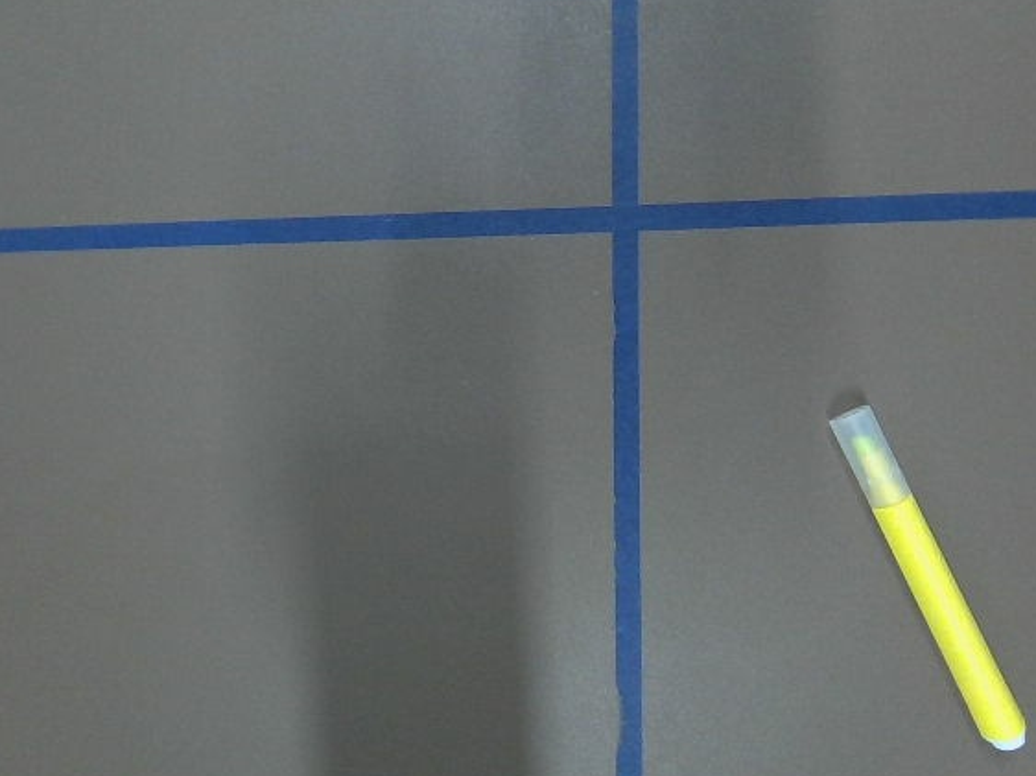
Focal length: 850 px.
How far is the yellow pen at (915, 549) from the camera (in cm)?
30.4
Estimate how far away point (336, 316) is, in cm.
34.2
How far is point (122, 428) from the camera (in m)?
0.352
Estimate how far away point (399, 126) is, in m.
0.338
